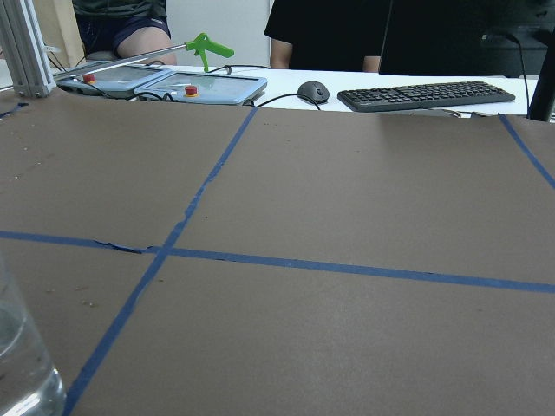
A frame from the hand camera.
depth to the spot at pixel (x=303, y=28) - 152 cm
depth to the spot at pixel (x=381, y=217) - 41 cm
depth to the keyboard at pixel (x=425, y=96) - 102 cm
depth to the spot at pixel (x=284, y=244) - 37 cm
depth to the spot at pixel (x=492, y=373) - 26 cm
